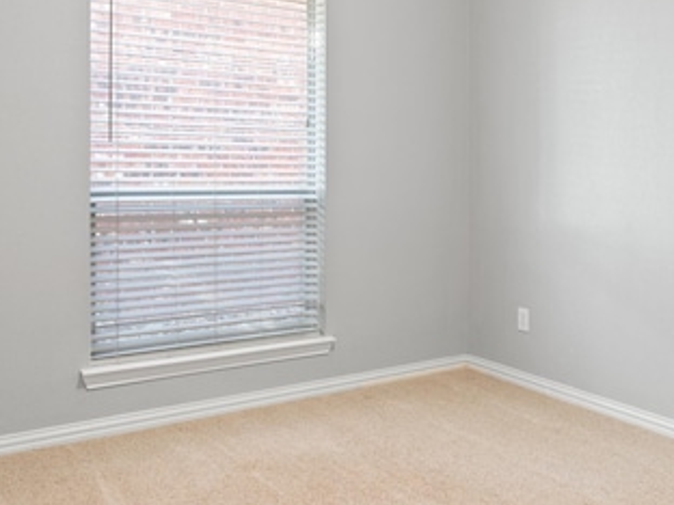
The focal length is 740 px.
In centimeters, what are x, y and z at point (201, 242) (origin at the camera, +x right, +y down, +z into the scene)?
(-58, -5, 322)

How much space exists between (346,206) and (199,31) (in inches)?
42.1

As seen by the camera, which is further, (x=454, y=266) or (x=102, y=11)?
(x=454, y=266)

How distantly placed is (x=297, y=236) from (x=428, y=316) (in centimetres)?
88

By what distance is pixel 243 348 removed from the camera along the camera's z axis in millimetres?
3325

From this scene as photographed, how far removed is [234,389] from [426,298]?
1122 mm

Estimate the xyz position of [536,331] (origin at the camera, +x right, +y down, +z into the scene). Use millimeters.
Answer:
(962, 366, 3569)

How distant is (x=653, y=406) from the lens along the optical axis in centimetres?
303

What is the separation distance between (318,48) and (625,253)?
166 centimetres

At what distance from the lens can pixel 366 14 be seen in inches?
138

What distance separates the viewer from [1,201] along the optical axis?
2.73 metres

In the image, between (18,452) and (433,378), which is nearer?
(18,452)

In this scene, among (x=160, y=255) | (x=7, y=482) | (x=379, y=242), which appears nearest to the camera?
(x=7, y=482)

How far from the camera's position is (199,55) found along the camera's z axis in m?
3.09

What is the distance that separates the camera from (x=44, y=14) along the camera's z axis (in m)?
2.73

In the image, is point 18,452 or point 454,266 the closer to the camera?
point 18,452

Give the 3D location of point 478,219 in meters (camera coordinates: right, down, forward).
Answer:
(0.75, -0.19, 3.87)

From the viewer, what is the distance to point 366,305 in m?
3.68

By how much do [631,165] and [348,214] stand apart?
1.31 metres

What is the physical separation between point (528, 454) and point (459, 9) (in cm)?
226

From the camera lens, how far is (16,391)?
2.84 m

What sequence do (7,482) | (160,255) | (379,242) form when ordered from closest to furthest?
(7,482)
(160,255)
(379,242)

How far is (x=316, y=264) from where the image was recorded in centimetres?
354
